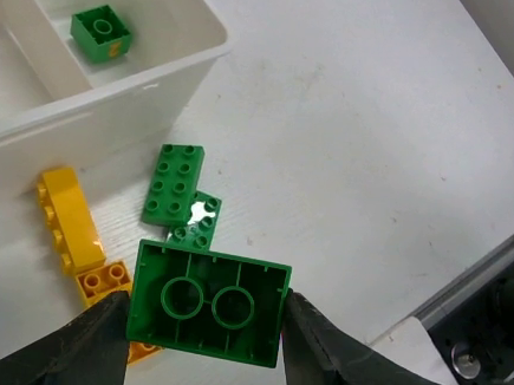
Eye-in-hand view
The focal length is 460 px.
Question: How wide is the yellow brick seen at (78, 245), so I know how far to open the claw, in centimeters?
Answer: ~2.7 cm

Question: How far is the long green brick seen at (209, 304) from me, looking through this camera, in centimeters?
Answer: ~14.6 cm

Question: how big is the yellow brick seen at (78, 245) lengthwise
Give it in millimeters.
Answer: ~66 mm

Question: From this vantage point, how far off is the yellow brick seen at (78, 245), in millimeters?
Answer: ~275 mm

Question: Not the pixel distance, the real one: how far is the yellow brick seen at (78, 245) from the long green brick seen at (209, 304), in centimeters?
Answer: ~15.5 cm

